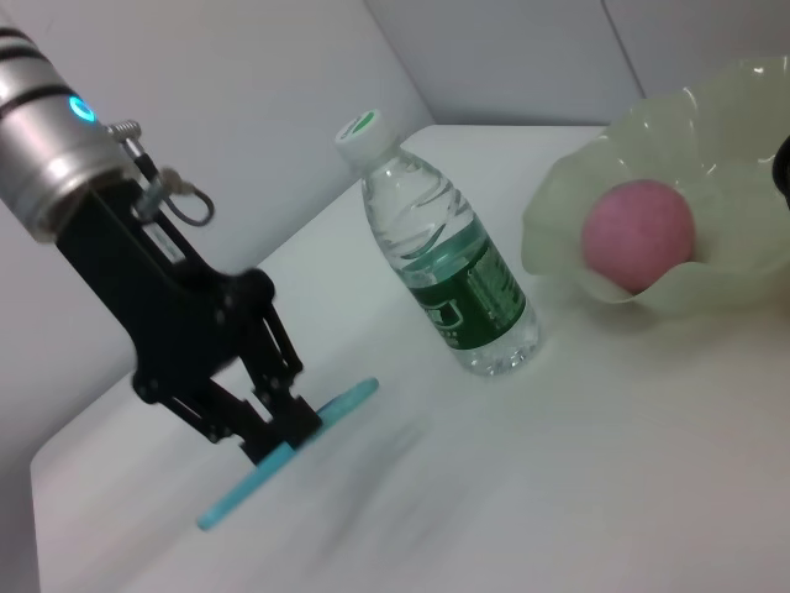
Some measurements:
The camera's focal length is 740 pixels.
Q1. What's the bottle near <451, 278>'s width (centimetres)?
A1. approx. 5.8 centimetres

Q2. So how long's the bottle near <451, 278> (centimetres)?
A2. approx. 17.9 centimetres

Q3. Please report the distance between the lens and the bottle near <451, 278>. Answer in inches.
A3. approx. 17.0 inches

